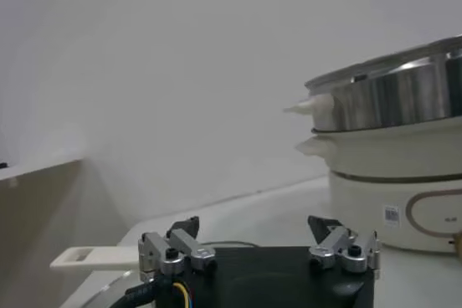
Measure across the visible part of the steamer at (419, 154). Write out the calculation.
True size ≈ 21.2 cm
Endpoints: (391, 54), (447, 251)
Apparent size = √((447 − 391)² + (251 − 54)²) = 205 px
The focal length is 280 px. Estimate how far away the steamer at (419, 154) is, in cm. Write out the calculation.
Distance = focal length × true size / apparent size = 280 × 21.2 / 205 = 29.0 cm
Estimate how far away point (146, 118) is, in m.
0.698
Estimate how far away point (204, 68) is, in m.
0.677
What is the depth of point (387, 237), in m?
0.323
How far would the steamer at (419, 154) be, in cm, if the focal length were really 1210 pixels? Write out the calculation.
Distance = focal length × true size / apparent size = 1210 × 21.2 / 205 = 125.1 cm
